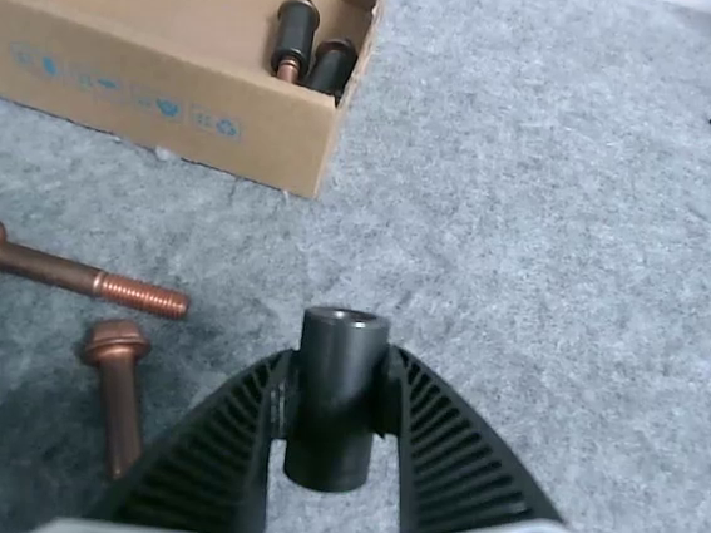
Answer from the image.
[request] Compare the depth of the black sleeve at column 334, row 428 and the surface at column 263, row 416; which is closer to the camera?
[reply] the surface at column 263, row 416
